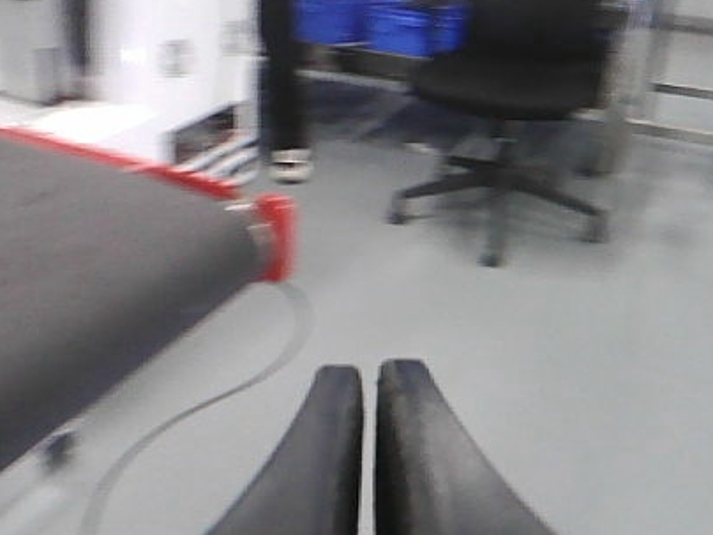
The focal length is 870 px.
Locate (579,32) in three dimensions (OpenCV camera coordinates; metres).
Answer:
(0.639, -0.672, 2.449)

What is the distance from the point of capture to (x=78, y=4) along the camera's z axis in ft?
5.815

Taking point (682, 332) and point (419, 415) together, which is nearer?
point (419, 415)

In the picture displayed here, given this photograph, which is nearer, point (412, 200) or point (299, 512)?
point (299, 512)

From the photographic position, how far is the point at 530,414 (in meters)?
1.859

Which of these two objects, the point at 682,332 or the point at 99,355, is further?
the point at 682,332

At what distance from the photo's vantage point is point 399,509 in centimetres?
9.4

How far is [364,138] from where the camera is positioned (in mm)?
3398

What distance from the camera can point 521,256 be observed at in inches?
99.03

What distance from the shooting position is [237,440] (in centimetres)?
177.1

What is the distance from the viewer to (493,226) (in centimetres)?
252.2

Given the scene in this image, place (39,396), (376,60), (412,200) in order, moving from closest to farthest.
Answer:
(39,396), (412,200), (376,60)

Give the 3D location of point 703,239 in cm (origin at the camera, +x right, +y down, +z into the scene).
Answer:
(105.3, -8.7, 264.4)

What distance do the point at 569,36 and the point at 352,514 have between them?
2.553 meters

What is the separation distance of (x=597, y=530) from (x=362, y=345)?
720 millimetres

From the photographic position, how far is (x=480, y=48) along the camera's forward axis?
2.614 meters

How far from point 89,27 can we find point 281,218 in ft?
3.724

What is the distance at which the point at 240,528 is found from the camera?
8.0 centimetres

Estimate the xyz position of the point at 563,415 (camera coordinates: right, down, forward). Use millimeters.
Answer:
(435, 309, 1854)

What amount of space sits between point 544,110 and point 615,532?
1.089 meters

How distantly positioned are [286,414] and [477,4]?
1.404 meters

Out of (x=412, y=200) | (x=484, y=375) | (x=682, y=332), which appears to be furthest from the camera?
(x=412, y=200)

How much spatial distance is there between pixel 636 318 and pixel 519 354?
370 mm
